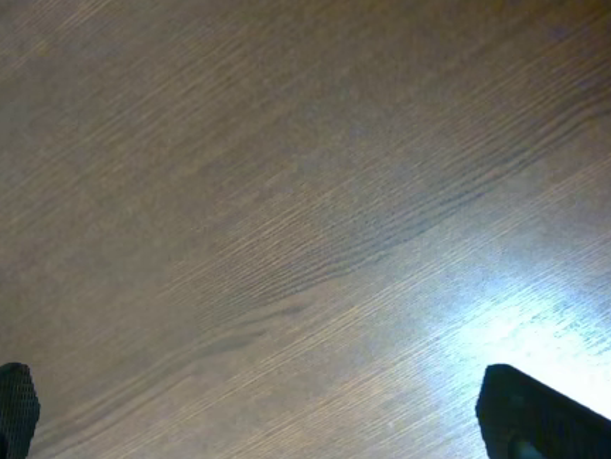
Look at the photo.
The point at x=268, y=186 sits 34.8 cm from the camera.
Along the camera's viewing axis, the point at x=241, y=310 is 35.7 cm out.
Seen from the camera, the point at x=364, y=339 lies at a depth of 36.4 cm.
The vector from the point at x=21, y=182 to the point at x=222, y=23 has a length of 19.9 cm.
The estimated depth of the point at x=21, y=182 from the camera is 33.7 cm.
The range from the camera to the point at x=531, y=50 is 34.8 cm.
